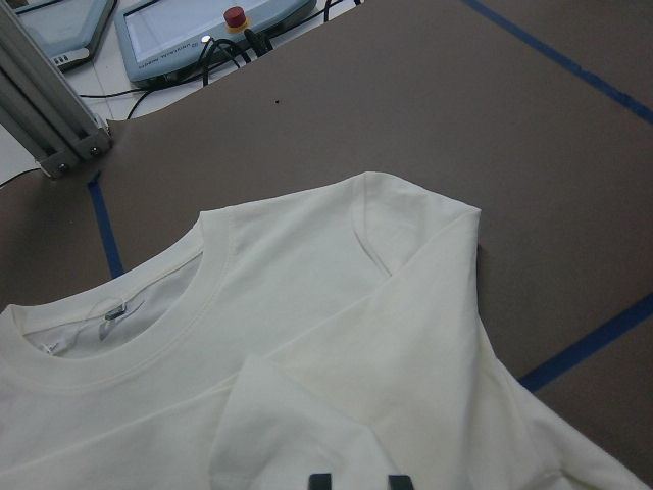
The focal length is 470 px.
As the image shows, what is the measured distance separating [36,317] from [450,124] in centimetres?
36.0

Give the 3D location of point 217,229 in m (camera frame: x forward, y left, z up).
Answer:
(0.375, 0.086, 0.015)

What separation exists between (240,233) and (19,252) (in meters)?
0.21

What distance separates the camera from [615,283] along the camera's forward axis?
0.28 metres

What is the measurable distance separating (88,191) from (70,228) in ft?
0.14

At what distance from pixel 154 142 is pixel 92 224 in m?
0.10

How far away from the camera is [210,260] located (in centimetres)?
36.0

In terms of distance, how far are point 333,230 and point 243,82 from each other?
21.8 centimetres

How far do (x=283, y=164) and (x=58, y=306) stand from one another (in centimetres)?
20.9

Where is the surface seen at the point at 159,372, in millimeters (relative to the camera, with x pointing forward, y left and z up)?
(317, 112, -83)

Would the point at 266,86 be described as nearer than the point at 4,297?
No

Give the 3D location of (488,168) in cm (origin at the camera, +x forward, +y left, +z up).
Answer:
(35.1, -11.9, 5.8)

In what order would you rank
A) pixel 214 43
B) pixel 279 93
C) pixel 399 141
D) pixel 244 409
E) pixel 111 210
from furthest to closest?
pixel 214 43
pixel 279 93
pixel 111 210
pixel 399 141
pixel 244 409

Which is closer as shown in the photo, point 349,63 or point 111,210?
point 111,210

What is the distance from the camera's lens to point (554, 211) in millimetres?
318

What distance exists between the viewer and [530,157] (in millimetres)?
347

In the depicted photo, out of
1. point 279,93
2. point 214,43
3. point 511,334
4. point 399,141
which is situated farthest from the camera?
point 214,43

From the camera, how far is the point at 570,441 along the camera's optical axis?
0.24 meters

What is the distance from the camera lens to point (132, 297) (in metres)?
0.36

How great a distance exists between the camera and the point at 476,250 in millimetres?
315

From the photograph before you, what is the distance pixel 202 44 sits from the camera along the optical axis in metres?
0.67

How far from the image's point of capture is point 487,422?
0.839 ft

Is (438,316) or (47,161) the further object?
(47,161)
